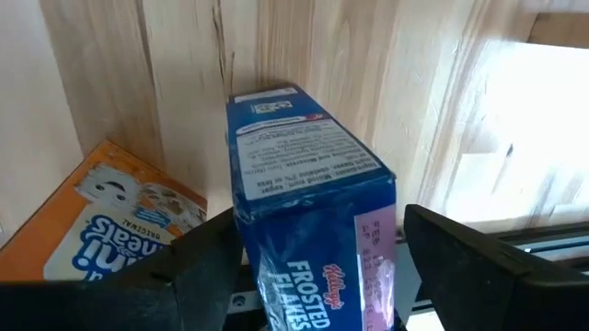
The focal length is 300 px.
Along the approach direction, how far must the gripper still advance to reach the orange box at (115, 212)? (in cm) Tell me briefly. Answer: That'd be 2.1 cm.
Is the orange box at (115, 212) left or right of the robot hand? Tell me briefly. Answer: That's left.
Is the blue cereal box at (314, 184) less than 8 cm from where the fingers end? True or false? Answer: true
